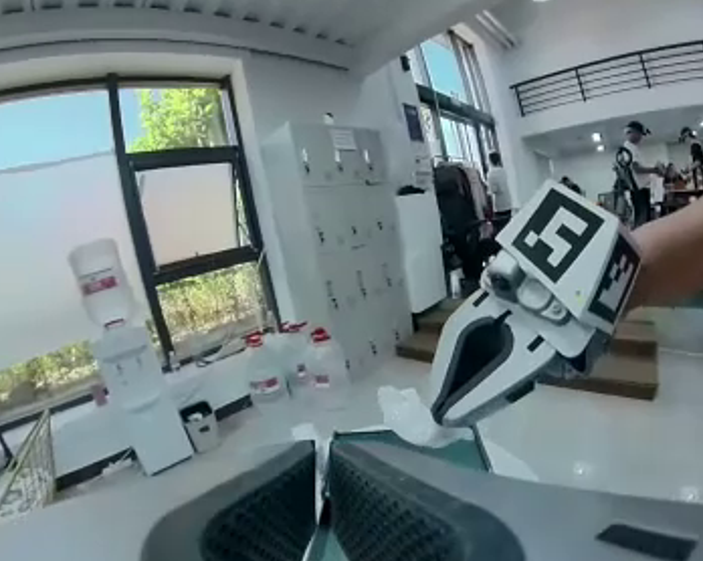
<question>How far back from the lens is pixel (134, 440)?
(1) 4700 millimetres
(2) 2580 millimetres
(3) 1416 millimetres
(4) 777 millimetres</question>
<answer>(3) 1416 millimetres</answer>
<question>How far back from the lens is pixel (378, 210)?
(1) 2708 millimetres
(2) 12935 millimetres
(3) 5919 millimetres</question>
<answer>(1) 2708 millimetres</answer>
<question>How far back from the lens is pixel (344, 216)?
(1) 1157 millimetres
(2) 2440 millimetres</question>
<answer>(2) 2440 millimetres</answer>
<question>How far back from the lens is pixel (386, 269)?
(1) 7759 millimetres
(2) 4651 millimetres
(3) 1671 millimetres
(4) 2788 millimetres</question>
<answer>(4) 2788 millimetres</answer>
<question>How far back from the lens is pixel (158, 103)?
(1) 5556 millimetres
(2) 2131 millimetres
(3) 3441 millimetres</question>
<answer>(2) 2131 millimetres</answer>
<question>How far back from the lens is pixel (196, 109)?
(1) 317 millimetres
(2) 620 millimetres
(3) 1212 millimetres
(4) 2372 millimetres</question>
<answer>(4) 2372 millimetres</answer>
